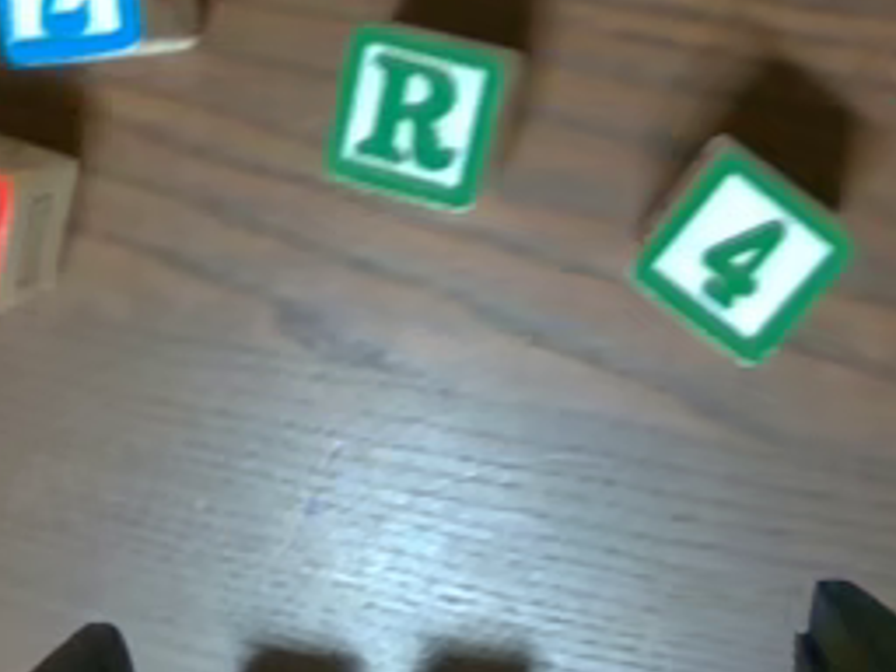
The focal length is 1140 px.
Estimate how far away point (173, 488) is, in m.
0.27
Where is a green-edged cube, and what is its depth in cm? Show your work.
Pixel: (747, 253)
Edges: (670, 202), (810, 307)
Apparent size = √((810 − 670)² + (307 − 202)²) = 175 px
Physical size ≈ 3.2 cm
Depth = focal length × physical size ÷ apparent size = 1140 × 3.2 ÷ 175 = 20.8 cm
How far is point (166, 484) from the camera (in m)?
0.27
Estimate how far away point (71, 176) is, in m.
0.26
